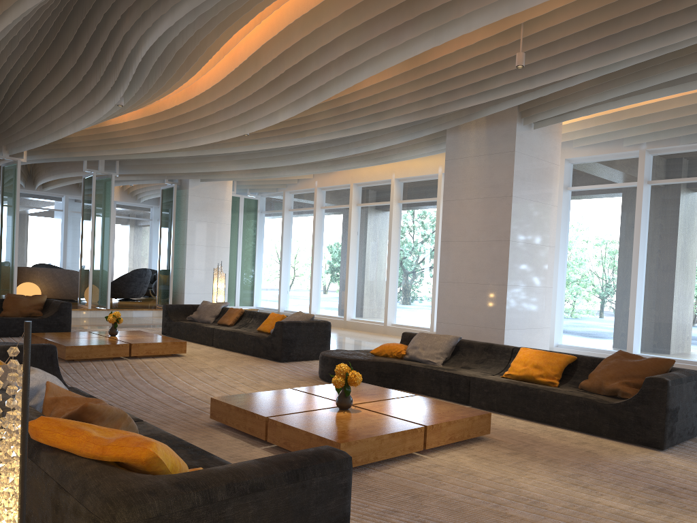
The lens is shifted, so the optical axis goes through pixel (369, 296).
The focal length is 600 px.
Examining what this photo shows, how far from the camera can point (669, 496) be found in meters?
3.70

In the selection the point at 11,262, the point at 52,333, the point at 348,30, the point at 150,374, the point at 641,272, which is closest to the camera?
the point at 348,30

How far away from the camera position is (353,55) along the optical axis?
6.71 m

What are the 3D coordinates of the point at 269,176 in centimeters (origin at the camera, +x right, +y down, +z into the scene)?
(-236, -284, 1434)

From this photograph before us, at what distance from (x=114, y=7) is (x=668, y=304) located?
8587 millimetres

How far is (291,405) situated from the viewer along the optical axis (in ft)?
15.5

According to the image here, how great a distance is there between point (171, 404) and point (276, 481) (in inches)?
149

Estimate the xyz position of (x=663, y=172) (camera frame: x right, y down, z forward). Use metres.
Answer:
(4.64, -1.95, 9.54)

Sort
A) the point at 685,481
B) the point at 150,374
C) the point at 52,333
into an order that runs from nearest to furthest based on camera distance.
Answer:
the point at 685,481 → the point at 150,374 → the point at 52,333

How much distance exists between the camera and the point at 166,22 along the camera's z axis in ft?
18.7

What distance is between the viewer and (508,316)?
8531 millimetres

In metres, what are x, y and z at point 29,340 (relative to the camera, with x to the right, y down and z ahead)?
(-0.62, 0.08, 1.10)

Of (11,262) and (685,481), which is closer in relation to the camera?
(685,481)

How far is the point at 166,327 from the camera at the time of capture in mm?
10909

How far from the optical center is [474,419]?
4.68 metres

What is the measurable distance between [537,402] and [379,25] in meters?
3.95

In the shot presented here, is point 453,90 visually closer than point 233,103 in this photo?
Yes

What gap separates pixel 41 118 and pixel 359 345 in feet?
23.1

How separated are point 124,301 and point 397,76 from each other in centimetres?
1283

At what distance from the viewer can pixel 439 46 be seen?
719 cm

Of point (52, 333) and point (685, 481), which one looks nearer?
point (685, 481)

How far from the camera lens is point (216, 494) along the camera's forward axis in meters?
1.90

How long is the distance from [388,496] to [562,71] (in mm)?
5094
